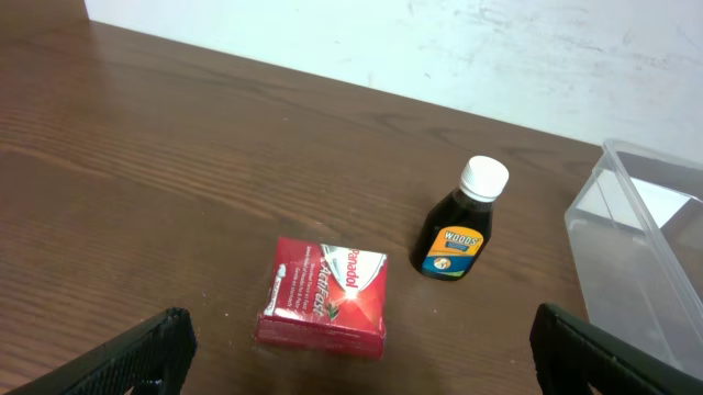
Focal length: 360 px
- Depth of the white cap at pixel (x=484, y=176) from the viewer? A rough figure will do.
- 25 centimetres
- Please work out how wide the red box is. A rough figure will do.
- 8 centimetres
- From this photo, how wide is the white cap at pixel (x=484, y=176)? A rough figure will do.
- 3 centimetres
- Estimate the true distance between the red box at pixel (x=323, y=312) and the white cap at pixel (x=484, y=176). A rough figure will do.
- 14 centimetres
